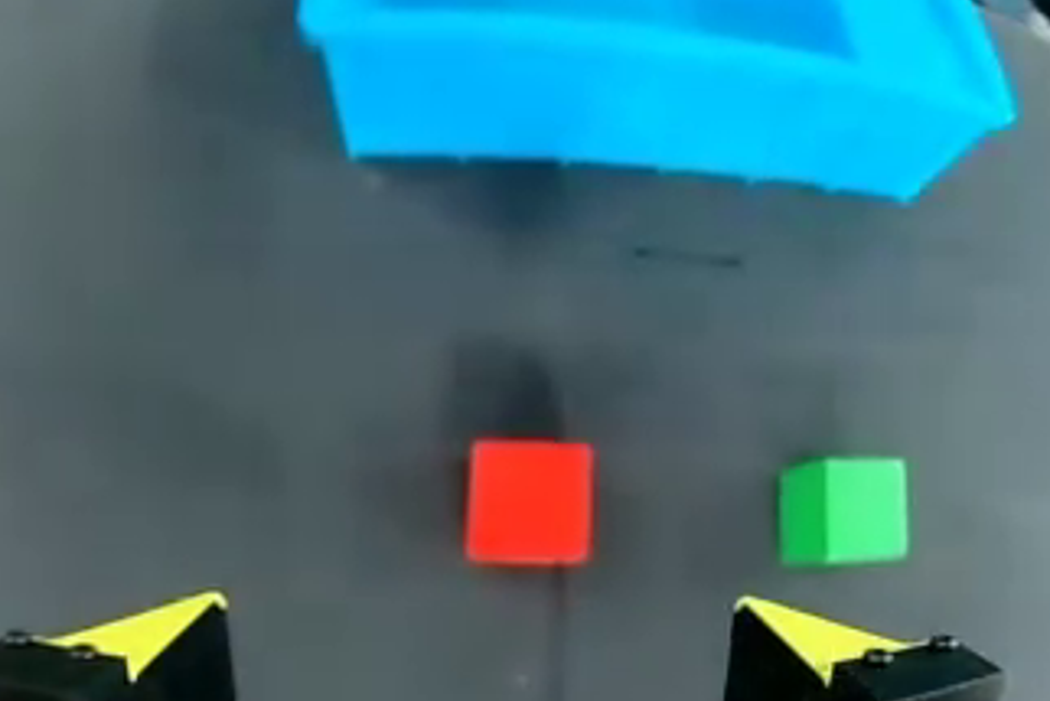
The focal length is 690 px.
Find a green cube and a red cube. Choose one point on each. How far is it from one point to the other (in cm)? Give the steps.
Green cube: pixel (842, 510), depth ~ 17.3 cm
Red cube: pixel (526, 503), depth ~ 16.9 cm
Offset in the image plane ~ 9.1 cm
Depth offset = 17.3 - 16.9 = 0.4 cm
Distance = sqrt(offset in the image plane**2 + depth offset**2) = sqrt(9.1**2 + 0.4**2) = 9.1 cm
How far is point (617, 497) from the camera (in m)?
0.199
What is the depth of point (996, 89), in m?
0.169
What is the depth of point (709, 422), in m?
0.207
